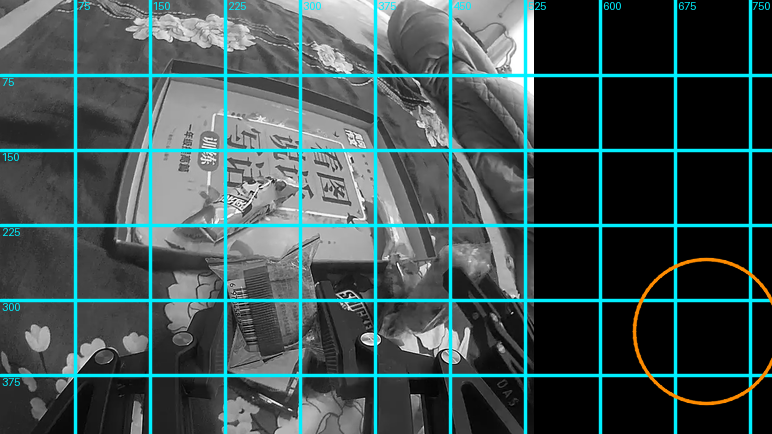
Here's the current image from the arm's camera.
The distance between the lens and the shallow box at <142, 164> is 20.8 centimetres.
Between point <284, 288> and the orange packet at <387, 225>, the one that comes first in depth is point <284, 288>.
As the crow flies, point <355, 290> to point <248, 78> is 26.1 centimetres.
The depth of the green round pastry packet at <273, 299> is 10.0 centimetres.
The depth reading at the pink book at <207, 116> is 26.6 centimetres.
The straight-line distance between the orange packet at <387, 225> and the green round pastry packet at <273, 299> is 19.9 centimetres.
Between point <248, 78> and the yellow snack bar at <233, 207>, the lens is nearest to the yellow snack bar at <233, 207>.
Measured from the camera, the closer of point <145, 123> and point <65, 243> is point <65, 243>.
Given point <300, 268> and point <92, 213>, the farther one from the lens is point <92, 213>.
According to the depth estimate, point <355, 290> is 22.1 centimetres from the camera.
